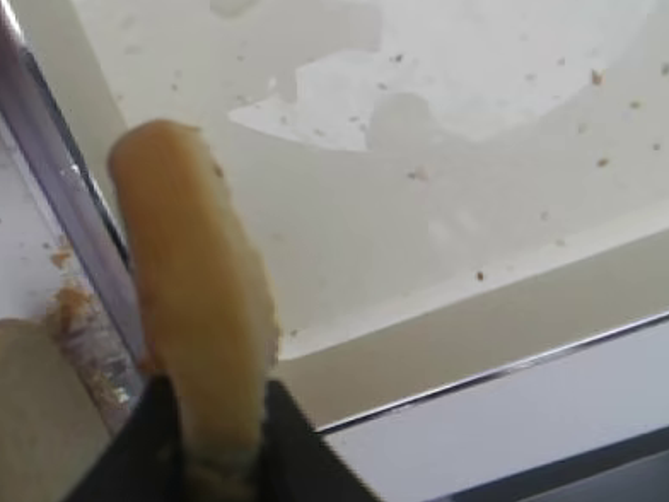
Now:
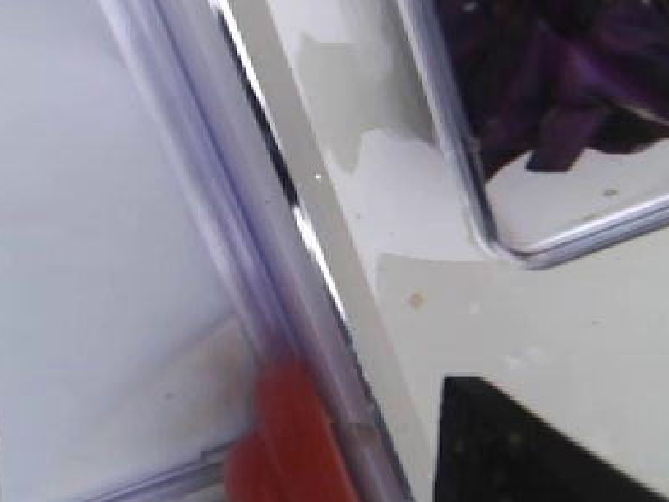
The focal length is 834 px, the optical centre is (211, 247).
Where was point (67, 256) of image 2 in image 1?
out of view
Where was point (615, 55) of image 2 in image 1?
out of view
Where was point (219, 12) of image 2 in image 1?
out of view
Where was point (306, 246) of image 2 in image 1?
out of view
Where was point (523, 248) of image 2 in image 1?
out of view
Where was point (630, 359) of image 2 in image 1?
out of view
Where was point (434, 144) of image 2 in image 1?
out of view
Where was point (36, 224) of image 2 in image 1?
out of view
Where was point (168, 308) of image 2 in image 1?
out of view
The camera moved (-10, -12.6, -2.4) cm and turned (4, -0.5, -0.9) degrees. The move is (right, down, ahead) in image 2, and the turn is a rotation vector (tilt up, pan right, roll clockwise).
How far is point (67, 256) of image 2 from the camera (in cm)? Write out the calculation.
Same point in image 1: out of view, so can't triangulate
Estimated depth ≈ 20.0 cm
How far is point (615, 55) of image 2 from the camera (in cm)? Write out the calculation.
Same point in image 1: out of view, so can't triangulate
Estimated depth ≈ 15.2 cm
